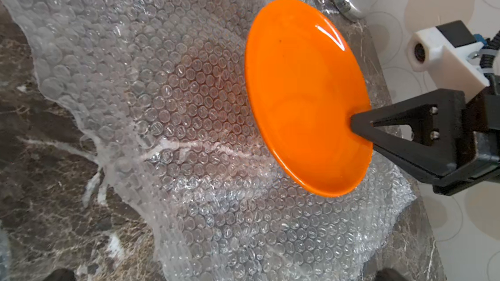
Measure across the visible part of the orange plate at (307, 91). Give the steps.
Actual size ~ 14.8 cm
Opposite edges: (276, 0), (341, 195)
Size in pixels = sqrt((341 - 276)**2 + (195 - 0)**2) = 206 px
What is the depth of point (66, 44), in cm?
18.8
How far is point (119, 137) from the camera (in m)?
0.196
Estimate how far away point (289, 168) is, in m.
0.204
